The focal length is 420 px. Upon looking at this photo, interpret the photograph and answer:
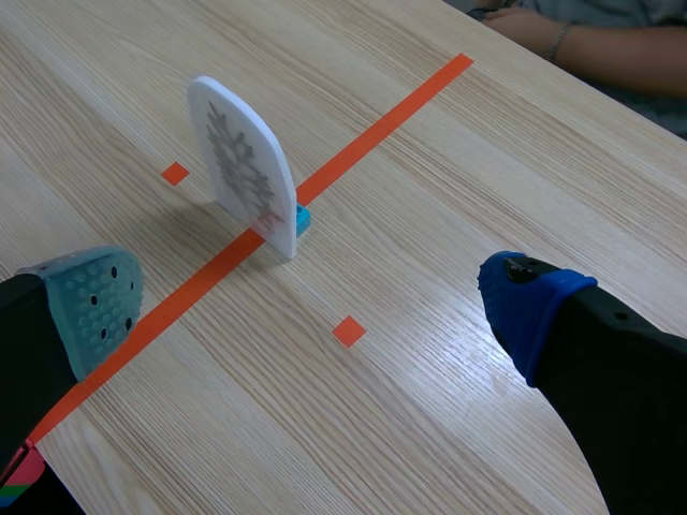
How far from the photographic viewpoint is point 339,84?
44.8 cm

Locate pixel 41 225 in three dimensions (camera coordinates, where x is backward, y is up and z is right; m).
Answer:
(-0.360, 0.026, -0.268)

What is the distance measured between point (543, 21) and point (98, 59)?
563mm

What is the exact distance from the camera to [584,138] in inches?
17.03

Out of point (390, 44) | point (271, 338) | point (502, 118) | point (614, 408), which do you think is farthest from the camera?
point (390, 44)

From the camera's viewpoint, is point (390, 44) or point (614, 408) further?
point (390, 44)

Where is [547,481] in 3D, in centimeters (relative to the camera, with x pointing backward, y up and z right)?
(-29.6, -16.1, 14.2)

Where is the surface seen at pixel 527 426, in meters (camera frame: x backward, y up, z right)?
(-0.311, -0.128, 0.133)

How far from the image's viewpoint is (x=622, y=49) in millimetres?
549

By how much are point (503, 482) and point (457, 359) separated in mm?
90

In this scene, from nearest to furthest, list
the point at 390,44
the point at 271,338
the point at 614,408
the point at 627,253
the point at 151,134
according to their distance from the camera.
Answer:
1. the point at 614,408
2. the point at 271,338
3. the point at 627,253
4. the point at 151,134
5. the point at 390,44

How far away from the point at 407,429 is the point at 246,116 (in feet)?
0.79

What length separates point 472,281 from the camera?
1.180 ft

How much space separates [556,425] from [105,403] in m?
0.33

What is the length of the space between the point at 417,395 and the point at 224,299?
0.17 metres

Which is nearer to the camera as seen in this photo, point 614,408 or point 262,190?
point 614,408

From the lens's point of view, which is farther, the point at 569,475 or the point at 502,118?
the point at 502,118

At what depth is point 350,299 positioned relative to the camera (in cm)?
34.6

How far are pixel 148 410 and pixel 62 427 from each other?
0.06m

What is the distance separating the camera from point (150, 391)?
1.010 feet

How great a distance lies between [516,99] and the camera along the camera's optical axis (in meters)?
0.45

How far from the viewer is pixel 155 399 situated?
0.31 metres

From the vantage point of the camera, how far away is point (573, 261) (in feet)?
1.22
